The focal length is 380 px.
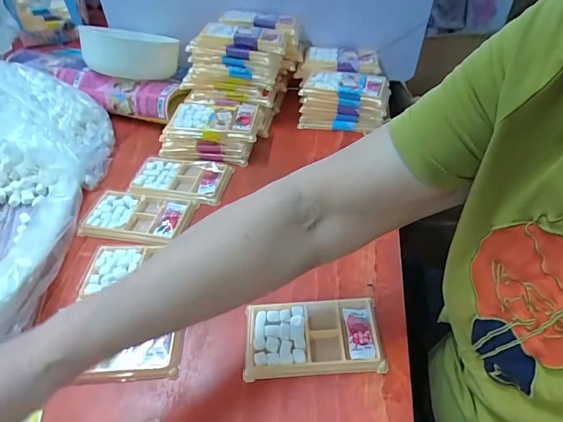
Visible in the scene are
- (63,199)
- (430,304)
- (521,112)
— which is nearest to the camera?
(521,112)

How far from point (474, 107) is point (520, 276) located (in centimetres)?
12.0

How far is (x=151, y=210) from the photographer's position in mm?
548

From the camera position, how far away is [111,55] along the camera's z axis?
25.80 inches

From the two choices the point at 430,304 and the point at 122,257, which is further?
the point at 430,304

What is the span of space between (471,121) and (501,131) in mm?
20

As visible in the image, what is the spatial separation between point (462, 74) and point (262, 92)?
0.431 m

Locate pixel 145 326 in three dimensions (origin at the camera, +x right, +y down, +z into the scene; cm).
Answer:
(-9.5, 8.1, 27.6)

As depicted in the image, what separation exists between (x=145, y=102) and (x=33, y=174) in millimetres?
202

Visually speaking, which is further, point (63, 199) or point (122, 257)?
point (63, 199)

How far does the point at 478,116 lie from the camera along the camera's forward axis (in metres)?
0.235

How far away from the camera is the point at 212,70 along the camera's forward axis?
0.630 meters

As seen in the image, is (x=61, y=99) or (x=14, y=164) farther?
(x=61, y=99)

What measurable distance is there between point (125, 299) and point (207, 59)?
46.5 centimetres

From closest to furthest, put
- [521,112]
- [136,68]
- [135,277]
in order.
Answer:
1. [521,112]
2. [135,277]
3. [136,68]

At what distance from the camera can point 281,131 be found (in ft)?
2.121

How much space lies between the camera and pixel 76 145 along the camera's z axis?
59.8 centimetres

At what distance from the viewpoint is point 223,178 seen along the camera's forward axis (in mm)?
572

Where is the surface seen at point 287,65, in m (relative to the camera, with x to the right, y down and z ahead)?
(0.011, -0.258, 0.678)

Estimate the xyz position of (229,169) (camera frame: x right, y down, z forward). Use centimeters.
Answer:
(-7.9, -6.3, 58.4)

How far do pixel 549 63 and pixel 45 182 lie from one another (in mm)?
611

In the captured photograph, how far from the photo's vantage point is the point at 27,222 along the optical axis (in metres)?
0.522

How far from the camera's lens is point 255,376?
14.62 inches
